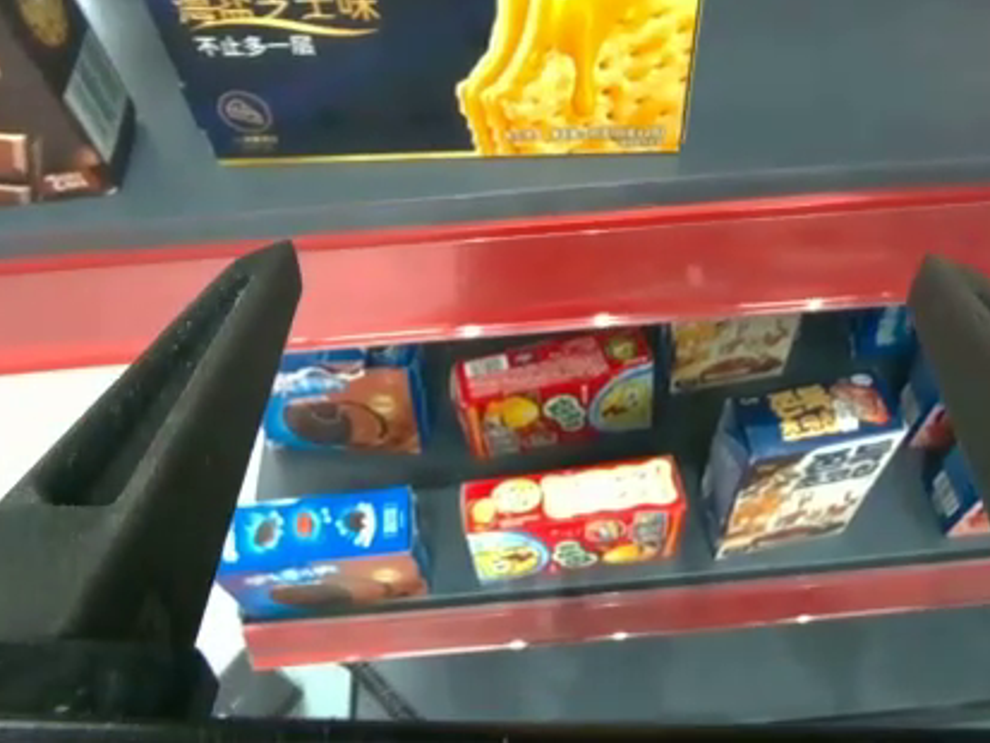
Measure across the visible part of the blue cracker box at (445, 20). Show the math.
Actual size: about 15.8 cm
Opposite edges: (157, 20), (696, 20)
Size in the image = 696 - 157 = 539 px
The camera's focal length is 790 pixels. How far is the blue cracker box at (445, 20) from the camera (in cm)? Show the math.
Distance = focal length * actual size / size in the image = 790 * 15.8 / 539 = 23.2 cm
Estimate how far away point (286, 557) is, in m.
0.522
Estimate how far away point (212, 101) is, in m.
0.251
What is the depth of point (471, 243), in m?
0.260
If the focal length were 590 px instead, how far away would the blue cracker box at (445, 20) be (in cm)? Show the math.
Distance = focal length * actual size / size in the image = 590 * 15.8 / 539 = 17.3 cm
